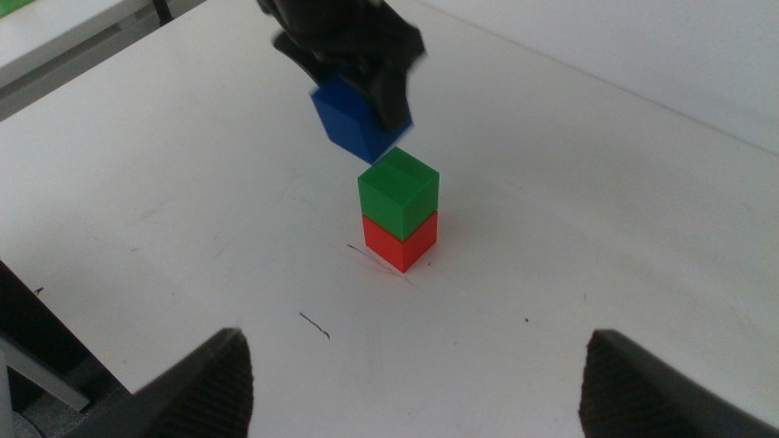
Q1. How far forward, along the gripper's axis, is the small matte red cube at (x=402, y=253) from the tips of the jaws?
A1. 35.7 cm

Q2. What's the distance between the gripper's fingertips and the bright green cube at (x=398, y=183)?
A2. 33.8 cm

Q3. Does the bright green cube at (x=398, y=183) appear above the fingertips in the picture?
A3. yes

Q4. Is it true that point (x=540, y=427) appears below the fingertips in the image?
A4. yes

